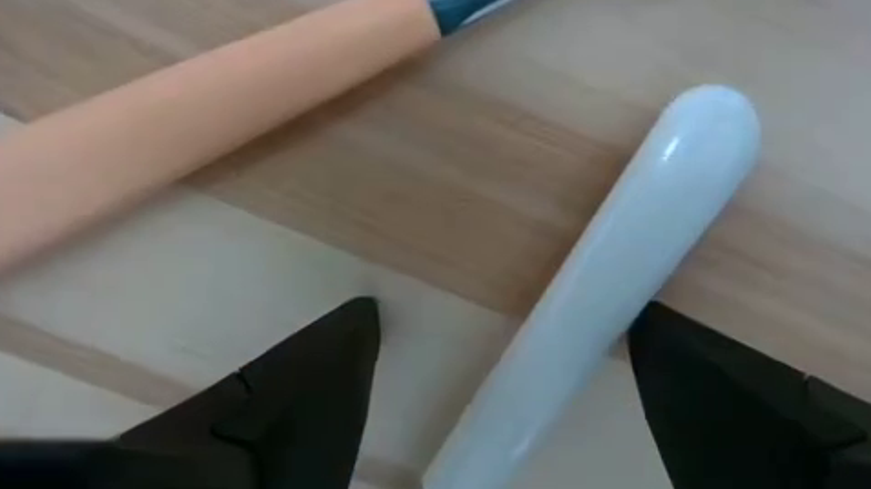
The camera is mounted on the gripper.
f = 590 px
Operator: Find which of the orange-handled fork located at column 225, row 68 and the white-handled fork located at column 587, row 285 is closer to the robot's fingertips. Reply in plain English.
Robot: Pretty sure it's the white-handled fork.
